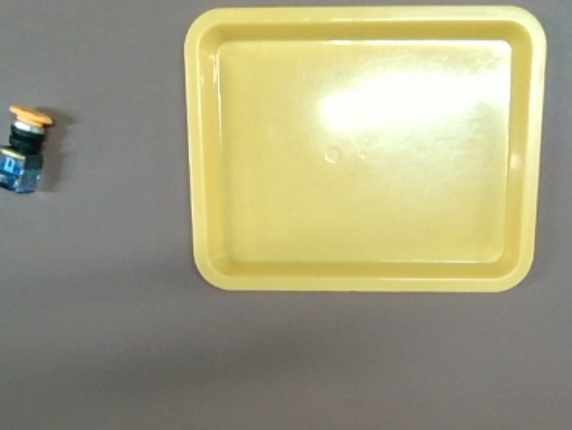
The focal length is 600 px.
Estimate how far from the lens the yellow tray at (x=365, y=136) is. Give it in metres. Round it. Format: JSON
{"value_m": 0.59}

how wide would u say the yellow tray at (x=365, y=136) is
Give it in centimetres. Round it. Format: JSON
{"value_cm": 33}

